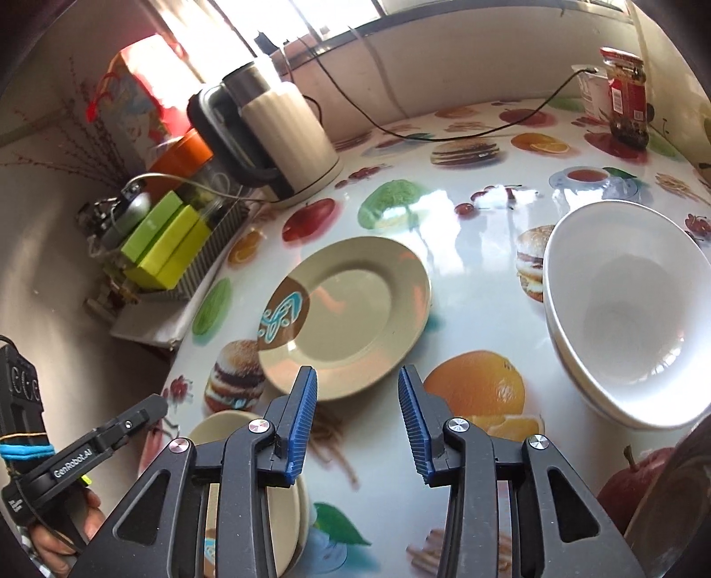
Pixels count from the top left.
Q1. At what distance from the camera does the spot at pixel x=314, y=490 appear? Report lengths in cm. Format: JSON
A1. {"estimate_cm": 14.6}

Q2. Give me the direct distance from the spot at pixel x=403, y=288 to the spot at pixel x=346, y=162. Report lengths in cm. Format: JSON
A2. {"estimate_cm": 32.0}

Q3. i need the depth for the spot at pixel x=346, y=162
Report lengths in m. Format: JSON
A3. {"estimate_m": 0.419}

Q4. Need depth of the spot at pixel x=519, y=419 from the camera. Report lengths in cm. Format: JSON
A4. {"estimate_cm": 12.0}

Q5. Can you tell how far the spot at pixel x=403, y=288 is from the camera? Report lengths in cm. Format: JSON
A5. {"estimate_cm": 19.5}

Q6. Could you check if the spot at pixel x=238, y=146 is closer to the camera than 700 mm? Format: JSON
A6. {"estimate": true}

